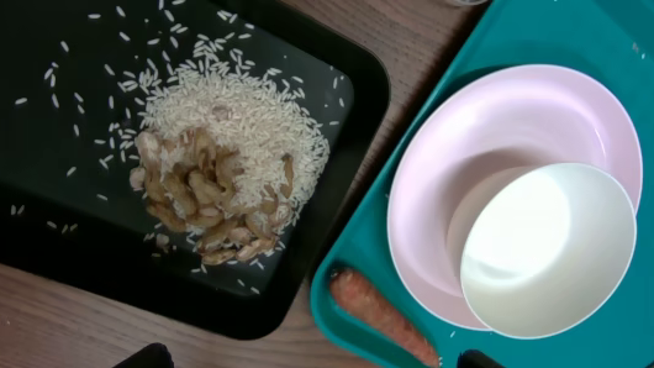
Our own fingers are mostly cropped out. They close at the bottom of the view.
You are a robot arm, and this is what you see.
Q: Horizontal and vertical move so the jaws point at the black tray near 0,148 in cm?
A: In the plane perpendicular to the gripper's axis, the tool must move to align with the black tray near 0,148 by 18.5 cm left and 0.9 cm up.
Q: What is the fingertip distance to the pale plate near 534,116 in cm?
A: Distance from the fingertips to the pale plate near 534,116: 25.0 cm.
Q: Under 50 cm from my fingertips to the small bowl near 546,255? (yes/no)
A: yes
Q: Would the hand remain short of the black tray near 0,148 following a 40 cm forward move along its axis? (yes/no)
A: no
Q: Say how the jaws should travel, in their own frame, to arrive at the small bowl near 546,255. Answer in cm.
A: In the end effector's frame, the offset from the fingertips to the small bowl near 546,255 is 17.2 cm right, 7.9 cm down and 18.6 cm forward.
